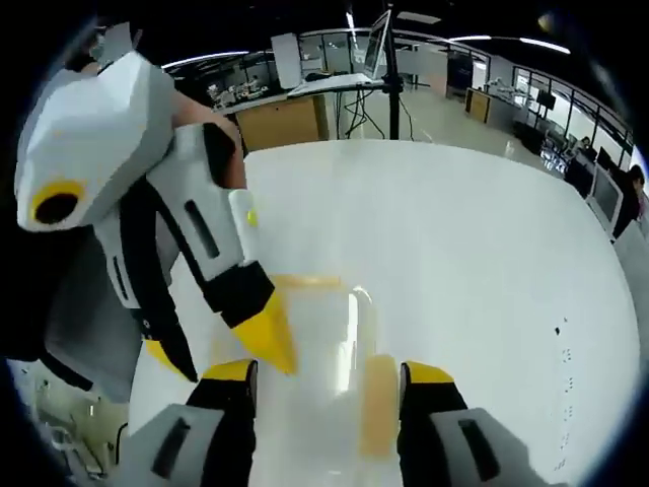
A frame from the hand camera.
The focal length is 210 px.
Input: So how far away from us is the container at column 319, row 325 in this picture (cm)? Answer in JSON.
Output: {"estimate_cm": 21.4}
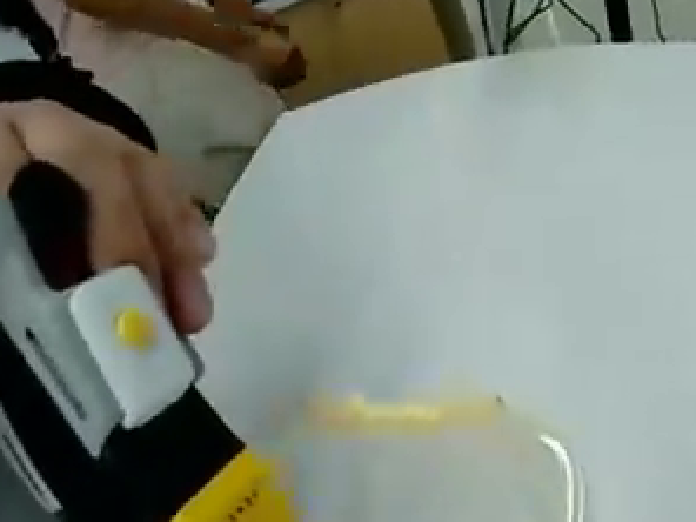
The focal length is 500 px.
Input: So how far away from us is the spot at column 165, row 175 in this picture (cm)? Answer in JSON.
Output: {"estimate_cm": 13.7}
